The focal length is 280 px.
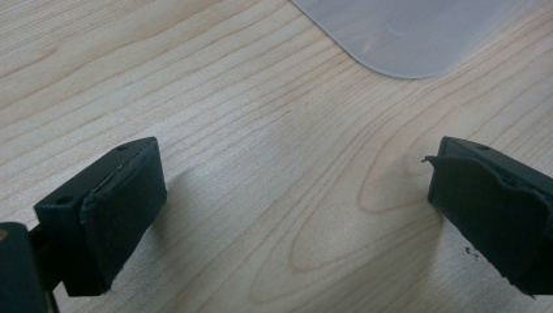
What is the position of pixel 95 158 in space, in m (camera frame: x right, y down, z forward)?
(-0.066, 0.001, 0.103)

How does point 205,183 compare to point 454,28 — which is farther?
point 454,28

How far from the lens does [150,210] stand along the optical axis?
3.13 inches

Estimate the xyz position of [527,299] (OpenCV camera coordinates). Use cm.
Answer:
(7.8, 4.5, 8.7)

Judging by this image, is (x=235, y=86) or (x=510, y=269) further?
(x=235, y=86)

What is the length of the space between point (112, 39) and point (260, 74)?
0.223 feet

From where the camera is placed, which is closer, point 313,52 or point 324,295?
point 324,295

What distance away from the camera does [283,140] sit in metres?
0.11

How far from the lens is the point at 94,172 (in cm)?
6.7

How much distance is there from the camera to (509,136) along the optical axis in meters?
0.11

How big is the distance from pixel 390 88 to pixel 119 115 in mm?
110

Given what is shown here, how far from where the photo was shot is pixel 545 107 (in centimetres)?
11.4

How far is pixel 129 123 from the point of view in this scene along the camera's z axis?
4.28 inches

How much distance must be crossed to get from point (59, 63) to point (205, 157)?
3.08 inches

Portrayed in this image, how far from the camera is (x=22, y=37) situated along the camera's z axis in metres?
0.12

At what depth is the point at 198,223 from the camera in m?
0.10

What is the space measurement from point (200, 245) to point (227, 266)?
0.01 m

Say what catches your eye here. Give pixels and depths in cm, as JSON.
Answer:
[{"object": "box", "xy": [403, 33], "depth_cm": 12.6}]
